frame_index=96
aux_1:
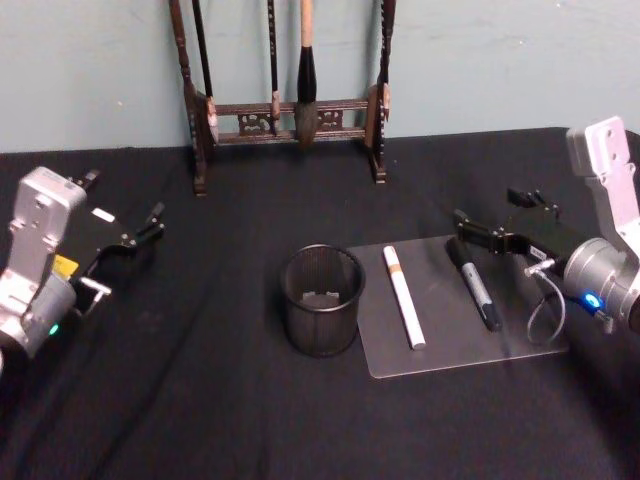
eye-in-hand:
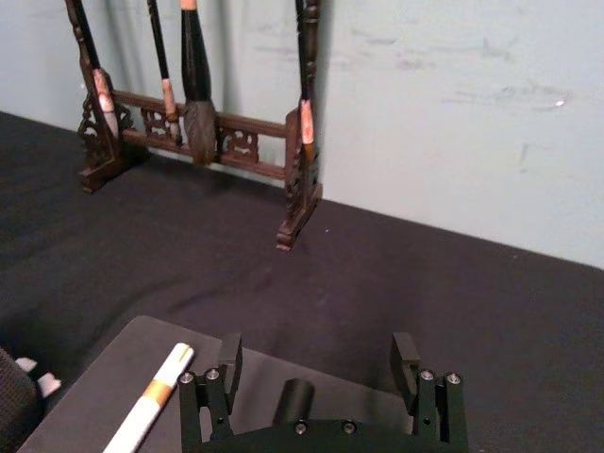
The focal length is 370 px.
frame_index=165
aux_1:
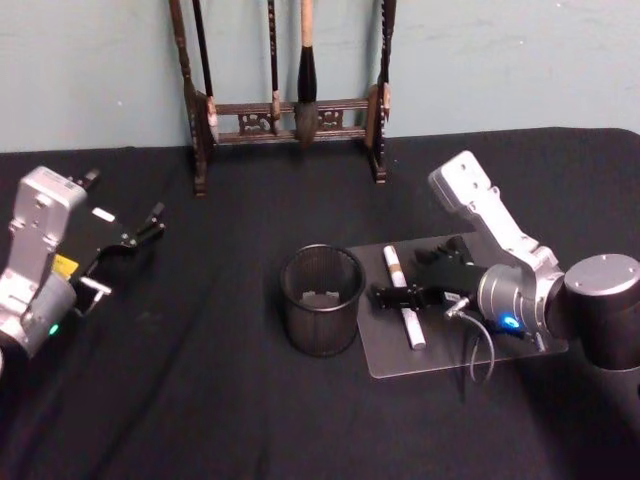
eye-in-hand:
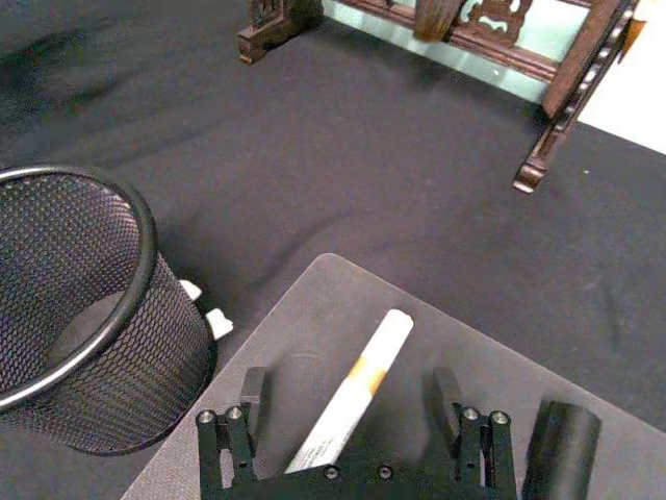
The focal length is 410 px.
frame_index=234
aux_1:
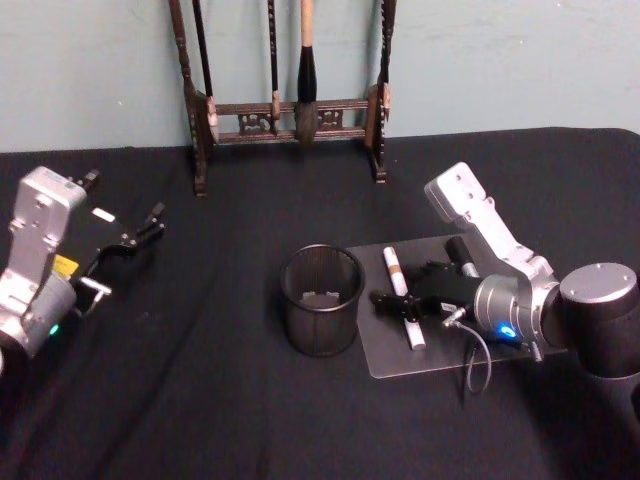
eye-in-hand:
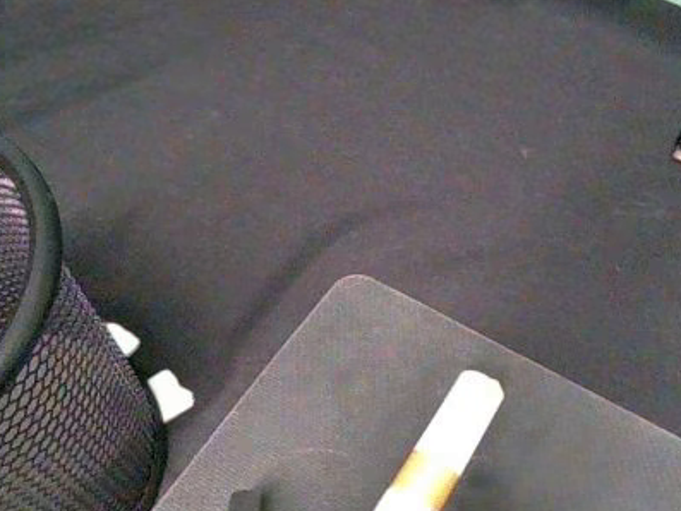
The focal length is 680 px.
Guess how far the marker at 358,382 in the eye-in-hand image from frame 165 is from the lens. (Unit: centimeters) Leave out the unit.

18.3

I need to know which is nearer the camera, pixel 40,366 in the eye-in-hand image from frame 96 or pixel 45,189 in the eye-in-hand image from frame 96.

pixel 40,366 in the eye-in-hand image from frame 96

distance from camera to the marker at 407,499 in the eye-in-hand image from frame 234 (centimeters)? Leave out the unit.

17.0

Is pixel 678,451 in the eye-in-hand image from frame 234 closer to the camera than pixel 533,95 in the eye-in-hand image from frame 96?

Yes

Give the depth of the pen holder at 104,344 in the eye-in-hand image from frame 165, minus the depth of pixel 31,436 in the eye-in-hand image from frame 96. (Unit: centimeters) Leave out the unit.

-11.6

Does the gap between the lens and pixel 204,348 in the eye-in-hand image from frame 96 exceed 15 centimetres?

Yes

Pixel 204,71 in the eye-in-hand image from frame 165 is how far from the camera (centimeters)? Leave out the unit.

34.8

